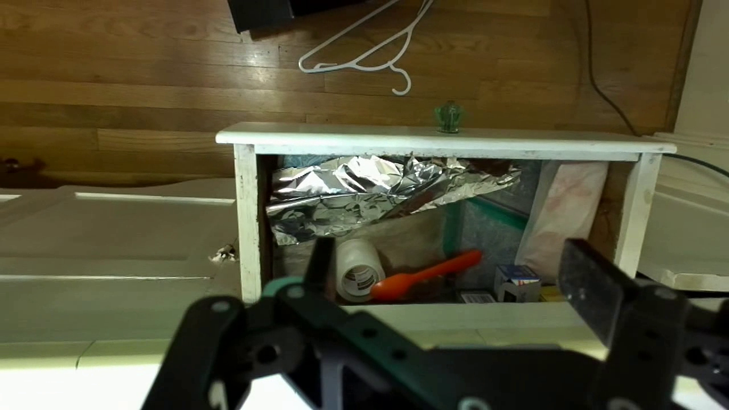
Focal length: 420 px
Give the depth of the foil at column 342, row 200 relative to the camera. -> 47.0 cm.
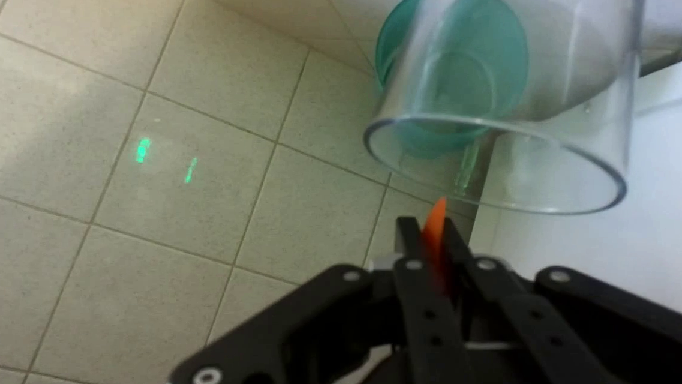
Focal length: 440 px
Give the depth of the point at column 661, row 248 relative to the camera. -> 21.6 cm.
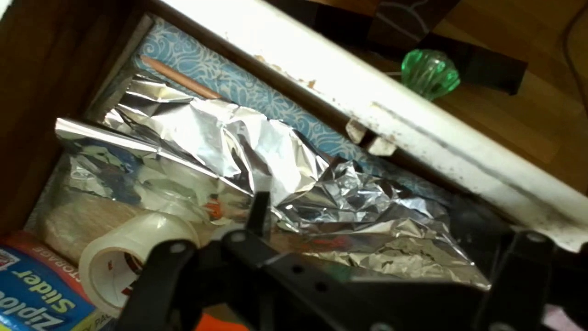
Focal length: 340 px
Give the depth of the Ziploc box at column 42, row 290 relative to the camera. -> 22.5 cm.
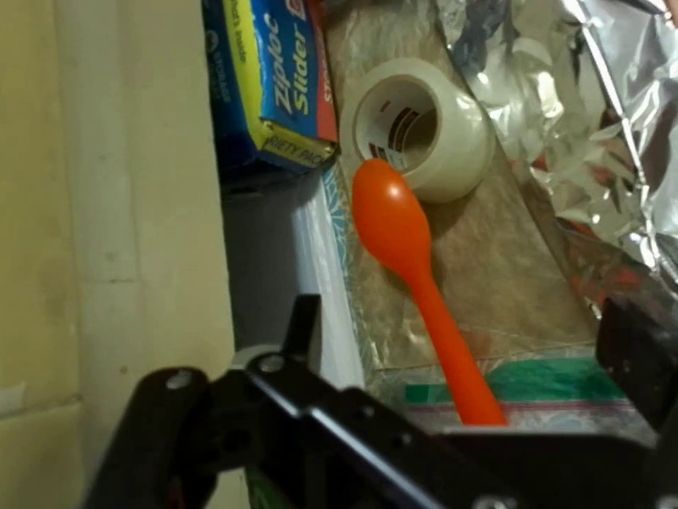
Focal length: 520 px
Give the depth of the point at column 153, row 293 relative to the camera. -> 15.2 cm.
